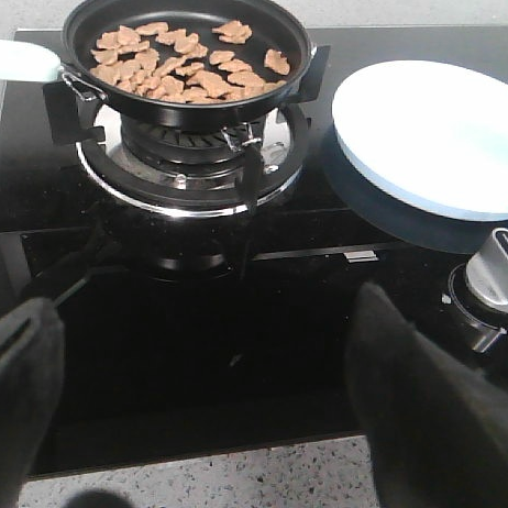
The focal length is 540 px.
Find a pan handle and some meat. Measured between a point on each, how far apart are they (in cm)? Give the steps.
Pan handle: at (310, 85), depth ≈ 43.6 cm
Meat: at (276, 62), depth ≈ 38.8 cm
Offset across the image ≈ 3.3 cm
Depth offset = 43.6 − 38.8 = 4.8 cm
Straight-line distance = √(offset across the image² + depth offset²) = √(3.3² + 4.8²) = 5.8 cm
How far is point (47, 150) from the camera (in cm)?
40.9
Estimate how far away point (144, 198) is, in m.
0.371
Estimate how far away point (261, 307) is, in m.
0.324
